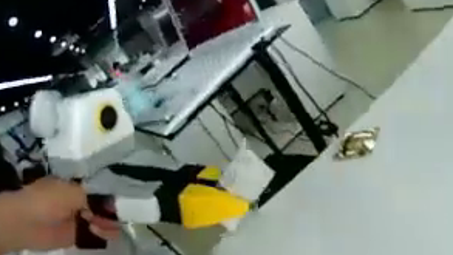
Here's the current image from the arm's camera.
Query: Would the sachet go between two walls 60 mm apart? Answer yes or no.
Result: yes
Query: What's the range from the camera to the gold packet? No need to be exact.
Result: 462 mm
